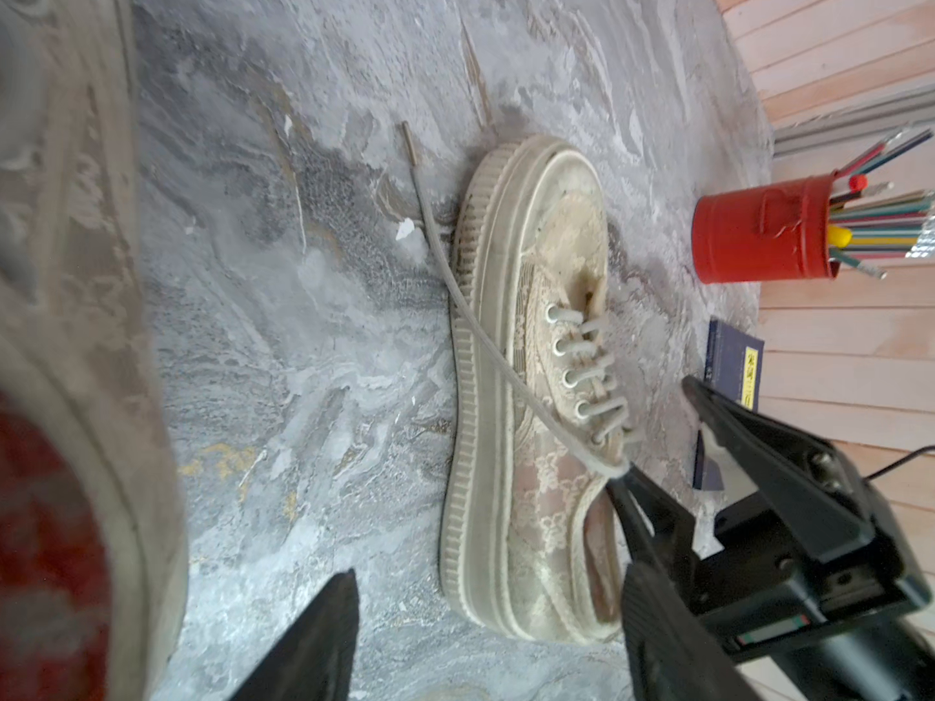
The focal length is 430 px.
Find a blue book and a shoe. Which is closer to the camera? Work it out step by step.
Blue book: pixel (732, 352), depth ≈ 51.9 cm
Shoe: pixel (530, 561), depth ≈ 19.6 cm
Compare the depths: 19.6 < 51.9
Answer: shoe
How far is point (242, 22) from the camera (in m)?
0.158
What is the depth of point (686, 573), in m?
0.219
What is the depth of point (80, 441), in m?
0.080
